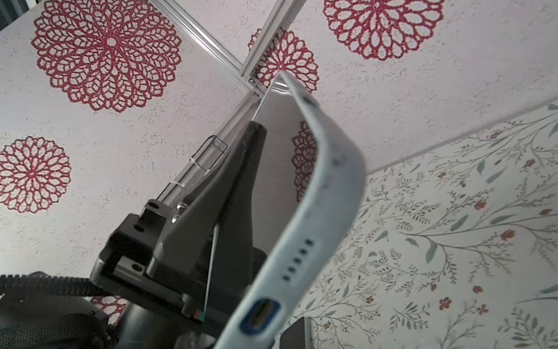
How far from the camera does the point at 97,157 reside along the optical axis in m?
0.703

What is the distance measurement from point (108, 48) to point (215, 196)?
82.0 cm

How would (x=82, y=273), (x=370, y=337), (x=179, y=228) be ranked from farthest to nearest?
1. (x=82, y=273)
2. (x=370, y=337)
3. (x=179, y=228)

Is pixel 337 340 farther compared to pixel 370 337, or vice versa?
pixel 337 340

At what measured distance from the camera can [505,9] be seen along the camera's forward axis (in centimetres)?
53.1

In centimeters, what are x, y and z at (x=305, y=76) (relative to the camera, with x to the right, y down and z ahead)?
(5.8, -22.9, 81.6)

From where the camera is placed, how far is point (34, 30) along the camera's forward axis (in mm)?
704

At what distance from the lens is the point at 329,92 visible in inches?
31.98

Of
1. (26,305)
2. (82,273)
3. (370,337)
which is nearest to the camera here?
(26,305)

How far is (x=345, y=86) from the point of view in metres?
0.775

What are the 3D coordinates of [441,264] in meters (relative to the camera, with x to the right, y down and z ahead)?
(0.214, 0.115, 0.478)

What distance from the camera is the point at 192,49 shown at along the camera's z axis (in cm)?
87.9

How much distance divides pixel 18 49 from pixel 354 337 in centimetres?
93.2

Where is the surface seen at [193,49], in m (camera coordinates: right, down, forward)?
(-0.248, -0.337, 0.881)

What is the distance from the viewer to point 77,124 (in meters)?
0.700

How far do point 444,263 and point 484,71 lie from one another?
32.6cm

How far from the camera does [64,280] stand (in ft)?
0.616

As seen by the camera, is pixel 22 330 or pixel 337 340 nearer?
pixel 22 330

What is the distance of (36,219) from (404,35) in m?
0.831

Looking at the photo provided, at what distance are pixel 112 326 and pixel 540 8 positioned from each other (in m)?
0.644

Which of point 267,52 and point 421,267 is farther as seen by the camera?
point 267,52

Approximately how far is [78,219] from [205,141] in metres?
0.358

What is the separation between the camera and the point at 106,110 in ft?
2.424
